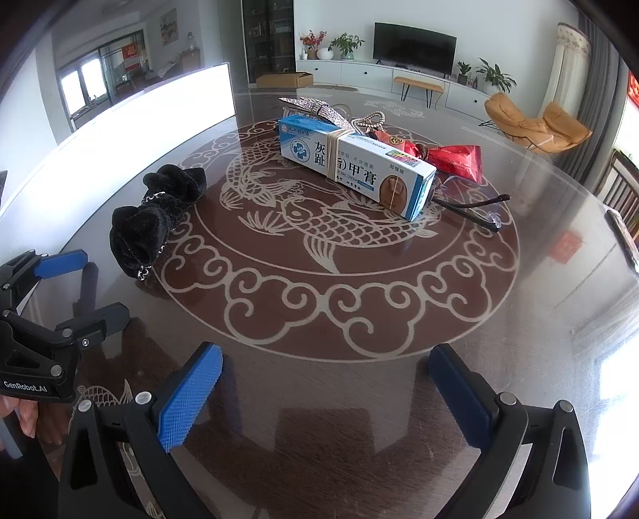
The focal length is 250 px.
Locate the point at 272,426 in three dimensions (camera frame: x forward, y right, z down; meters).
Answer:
(0.095, -0.023, 0.069)

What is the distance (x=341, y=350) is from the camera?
0.12 metres

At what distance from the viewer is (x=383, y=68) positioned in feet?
6.09

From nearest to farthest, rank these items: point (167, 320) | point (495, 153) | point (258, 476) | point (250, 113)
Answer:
point (258, 476), point (167, 320), point (495, 153), point (250, 113)

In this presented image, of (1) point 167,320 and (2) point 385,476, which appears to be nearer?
(2) point 385,476

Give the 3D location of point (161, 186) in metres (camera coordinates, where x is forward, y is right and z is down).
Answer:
(0.146, -0.120, -0.065)

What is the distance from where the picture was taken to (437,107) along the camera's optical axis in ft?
6.32

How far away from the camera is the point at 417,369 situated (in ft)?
0.36

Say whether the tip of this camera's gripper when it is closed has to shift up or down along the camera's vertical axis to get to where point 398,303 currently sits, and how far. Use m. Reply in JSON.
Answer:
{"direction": "up", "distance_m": 0.020}

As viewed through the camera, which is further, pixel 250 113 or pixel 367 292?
pixel 250 113

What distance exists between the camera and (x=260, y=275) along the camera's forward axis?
0.14 metres

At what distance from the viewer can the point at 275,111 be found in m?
0.34

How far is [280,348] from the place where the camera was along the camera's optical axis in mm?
118

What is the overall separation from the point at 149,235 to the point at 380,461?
16.7 cm

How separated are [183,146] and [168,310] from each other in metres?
0.27

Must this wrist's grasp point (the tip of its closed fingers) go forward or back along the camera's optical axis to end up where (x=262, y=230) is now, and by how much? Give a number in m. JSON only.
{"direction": "forward", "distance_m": 0.037}

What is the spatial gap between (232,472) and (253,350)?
64 millimetres

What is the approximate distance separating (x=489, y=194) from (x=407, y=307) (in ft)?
0.58

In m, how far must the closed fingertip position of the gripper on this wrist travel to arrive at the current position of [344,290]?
0.03

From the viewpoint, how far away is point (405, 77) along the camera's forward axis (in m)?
1.83

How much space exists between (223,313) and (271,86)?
3.14 m

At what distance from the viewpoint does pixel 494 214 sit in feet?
0.60

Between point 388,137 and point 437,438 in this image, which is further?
point 388,137

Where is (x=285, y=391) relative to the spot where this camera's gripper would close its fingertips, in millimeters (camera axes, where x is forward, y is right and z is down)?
(-24, -19, 18)

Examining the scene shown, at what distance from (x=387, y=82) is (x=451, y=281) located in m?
2.80

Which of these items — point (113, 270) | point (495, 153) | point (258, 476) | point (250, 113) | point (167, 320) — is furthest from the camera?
point (250, 113)

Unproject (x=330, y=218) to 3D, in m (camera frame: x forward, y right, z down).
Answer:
(0.173, 0.005, -0.040)
